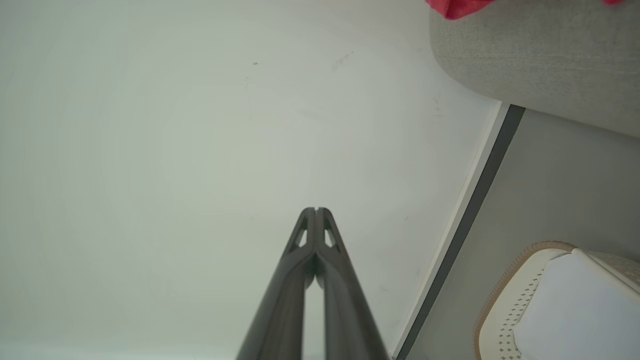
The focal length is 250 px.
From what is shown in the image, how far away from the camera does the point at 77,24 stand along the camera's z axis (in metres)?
0.415

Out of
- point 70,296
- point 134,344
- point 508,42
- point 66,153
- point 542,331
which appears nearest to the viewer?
point 508,42

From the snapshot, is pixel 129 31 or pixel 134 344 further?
pixel 134 344

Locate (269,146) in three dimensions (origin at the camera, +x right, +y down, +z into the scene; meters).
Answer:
(-0.110, -0.122, 0.548)

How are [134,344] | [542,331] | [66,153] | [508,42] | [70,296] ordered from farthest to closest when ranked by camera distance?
[134,344]
[70,296]
[66,153]
[542,331]
[508,42]

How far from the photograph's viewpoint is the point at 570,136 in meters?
0.441

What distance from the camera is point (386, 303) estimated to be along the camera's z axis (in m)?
0.805

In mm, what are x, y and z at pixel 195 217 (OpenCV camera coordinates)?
(-318, 44, 625)

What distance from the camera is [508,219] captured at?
571 millimetres

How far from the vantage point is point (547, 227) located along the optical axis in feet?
1.566

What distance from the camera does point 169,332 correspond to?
834 millimetres

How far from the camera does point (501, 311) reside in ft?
1.366

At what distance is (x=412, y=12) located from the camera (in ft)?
1.442

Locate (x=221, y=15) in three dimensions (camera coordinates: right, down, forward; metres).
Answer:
(-0.175, -0.339, 0.429)

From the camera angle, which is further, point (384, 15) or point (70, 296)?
point (70, 296)

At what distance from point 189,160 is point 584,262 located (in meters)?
0.736

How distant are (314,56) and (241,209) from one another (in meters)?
0.391

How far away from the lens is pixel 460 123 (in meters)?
0.541

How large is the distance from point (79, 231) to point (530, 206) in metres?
1.114

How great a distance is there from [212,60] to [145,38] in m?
0.127

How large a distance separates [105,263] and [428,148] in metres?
0.930

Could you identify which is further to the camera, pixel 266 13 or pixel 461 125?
pixel 461 125

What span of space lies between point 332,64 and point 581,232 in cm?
56.3
